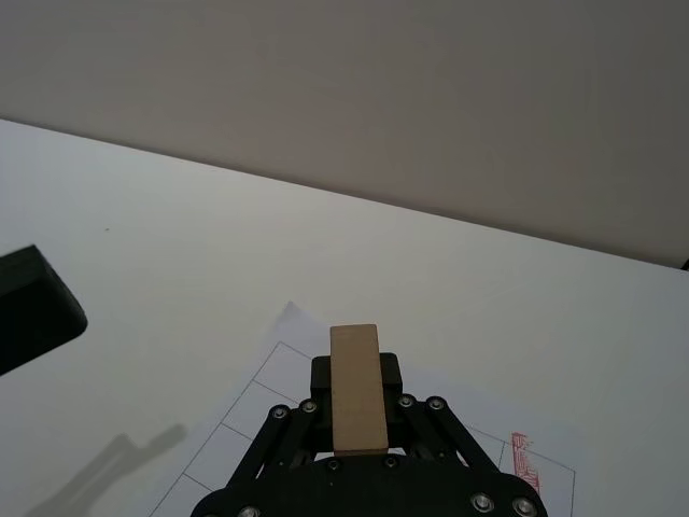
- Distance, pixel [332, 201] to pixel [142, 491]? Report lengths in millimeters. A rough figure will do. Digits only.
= 280
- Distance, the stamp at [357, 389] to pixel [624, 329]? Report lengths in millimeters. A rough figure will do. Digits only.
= 255
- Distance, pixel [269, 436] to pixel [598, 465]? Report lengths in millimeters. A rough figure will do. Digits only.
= 212
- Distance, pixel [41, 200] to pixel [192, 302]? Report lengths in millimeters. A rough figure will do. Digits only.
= 213
